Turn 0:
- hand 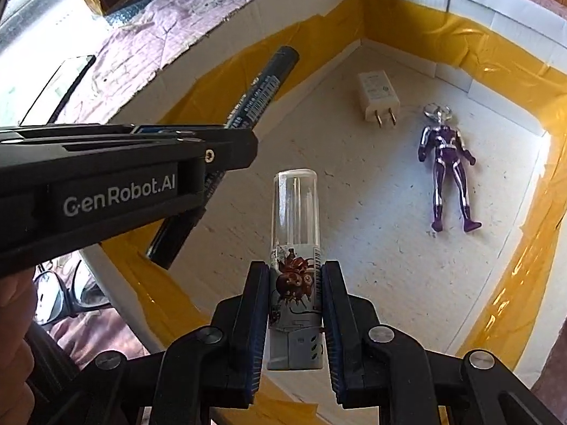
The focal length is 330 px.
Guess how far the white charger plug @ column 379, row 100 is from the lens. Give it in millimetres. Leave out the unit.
269

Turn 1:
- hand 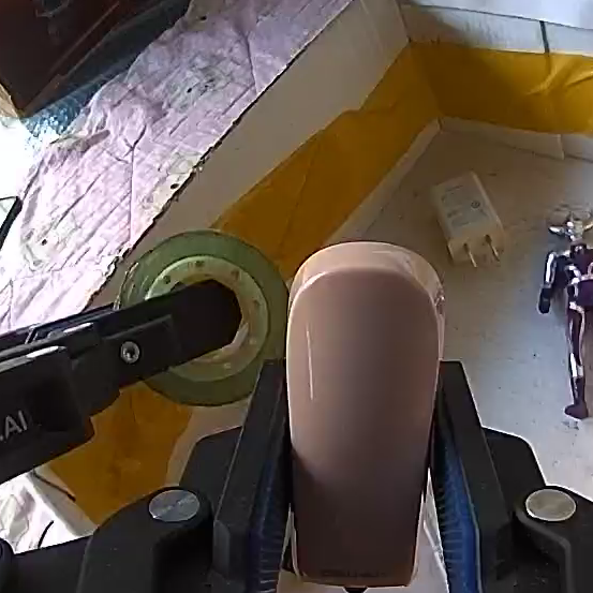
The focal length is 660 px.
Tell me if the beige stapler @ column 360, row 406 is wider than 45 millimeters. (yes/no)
no

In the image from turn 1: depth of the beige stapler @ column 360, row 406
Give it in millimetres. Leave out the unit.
97

